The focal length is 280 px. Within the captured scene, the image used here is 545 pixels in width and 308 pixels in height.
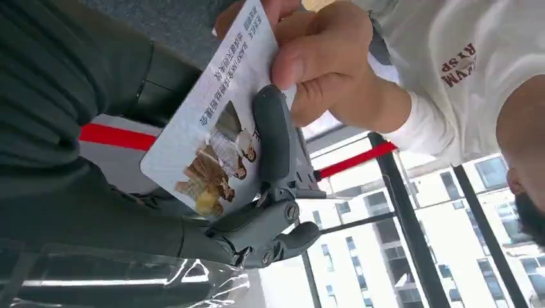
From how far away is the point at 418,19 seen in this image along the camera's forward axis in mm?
714

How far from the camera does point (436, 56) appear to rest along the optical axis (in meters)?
0.701

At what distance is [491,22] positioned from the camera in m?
0.618

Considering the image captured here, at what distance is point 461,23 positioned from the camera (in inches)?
25.71

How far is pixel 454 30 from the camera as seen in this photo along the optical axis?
26.23 inches
